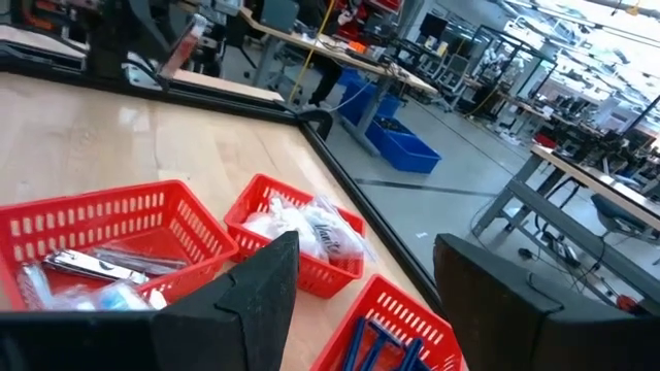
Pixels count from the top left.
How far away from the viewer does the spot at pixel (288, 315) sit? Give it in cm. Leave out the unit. 9.0
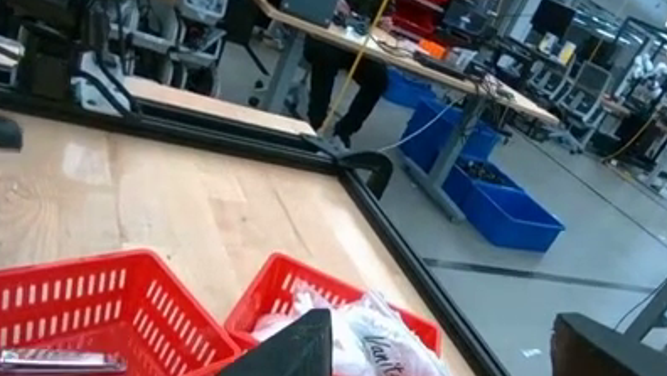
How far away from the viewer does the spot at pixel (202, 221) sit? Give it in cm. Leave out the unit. 54.7
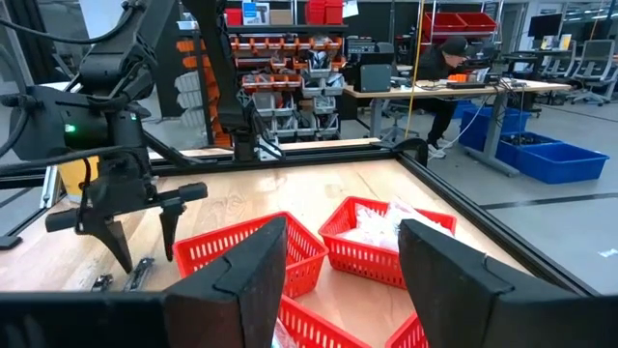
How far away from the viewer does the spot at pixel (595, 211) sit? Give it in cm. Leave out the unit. 205.7
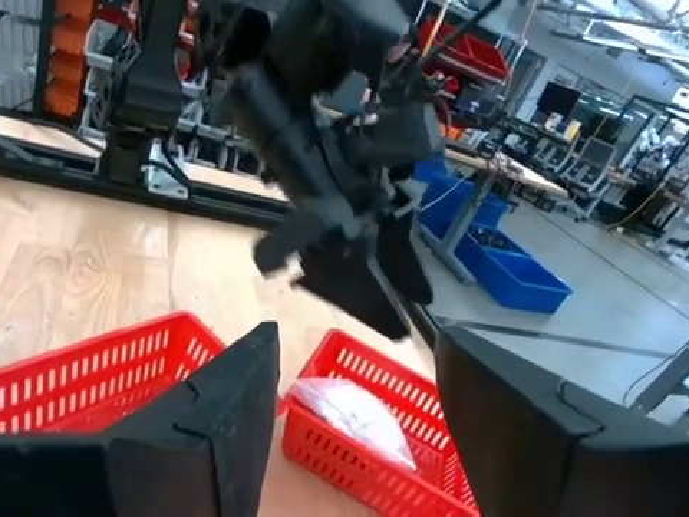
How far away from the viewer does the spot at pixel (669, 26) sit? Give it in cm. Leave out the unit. 454.6
